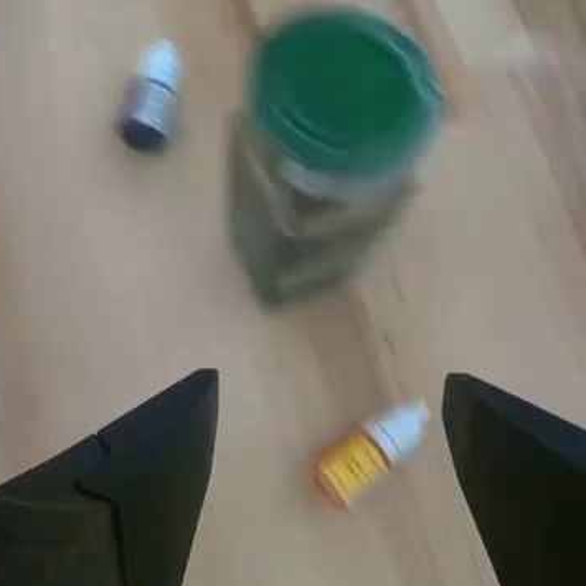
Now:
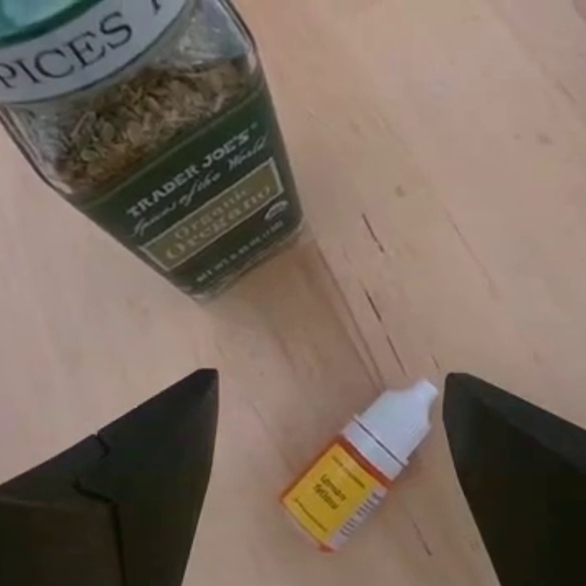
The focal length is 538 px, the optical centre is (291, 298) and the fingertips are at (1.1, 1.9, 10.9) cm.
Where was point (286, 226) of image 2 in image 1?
[349, 275]
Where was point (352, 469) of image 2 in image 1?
[371, 452]
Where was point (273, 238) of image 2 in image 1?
[336, 281]
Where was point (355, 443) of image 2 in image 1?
[373, 434]
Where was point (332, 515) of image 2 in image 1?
[354, 482]
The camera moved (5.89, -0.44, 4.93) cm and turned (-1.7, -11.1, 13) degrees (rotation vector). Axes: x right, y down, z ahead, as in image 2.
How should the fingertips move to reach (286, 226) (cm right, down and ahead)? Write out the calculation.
In image 1: (349, 275)
Lens distortion: small
Corrected for the turn = (349, 275) rotated by (1.7, 11.1, -13) degrees = (448, 233)
Disparity in x = 448 − 286 = 162 px
Pixels from centre = 448 − 291 = 157 px
Depth = (focal length × move right − pixels from centre × move ahead) / disparity = (538 × 5.89 − 157 × 4.93) / 162 = (3168.82 − 774.01) / 162 = 2394.81 / 162 = 14.8 cm
Right of the camera = (x − centre x) × depth / focal length = (286 − 291) × 14.8 / 538 = -0.1 cm
Down from the camera = (y − centre y) × depth / focal length = (226 − 298) × 14.8 / 538 = -2.0 cm
From the fingertips = (right, down, depth) − fingertips = (-0.1, -2.0, 14.8) − (1.1, 1.9, 10.9) = (-1.2, -3.9, 3.9) cm
Would the fingertips close on that exact spot? no
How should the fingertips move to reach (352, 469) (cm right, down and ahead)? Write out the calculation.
In image 1: (371, 452)
Lens distortion: small
Corrected for the turn = (371, 452) rotated by (1.7, 11.1, -13) degrees = (513, 408)
Disparity in x = 513 − 352 = 161 px
Pixels from centre = 513 − 291 = 222 px
Depth = (focal length × move right − pixels from centre × move ahead) / disparity = (538 × 5.89 − 222 × 4.93) / 161 = (3168.82 − 1094.46) / 161 = 2074.36 / 161 = 12.9 cm
Right of the camera = (x − centre x) × depth / focal length = (352 − 291) × 12.9 / 538 = 1.5 cm
Down from the camera = (y − centre y) × depth / focal length = (469 − 298) × 12.9 / 538 = 4.1 cm
From the fingertips = (right, down, depth) − fingertips = (1.5, 4.1, 12.9) − (1.1, 1.9, 10.9) = (0.4, 2.2, 2.0) cm
Would the fingertips close on that exact spot? no
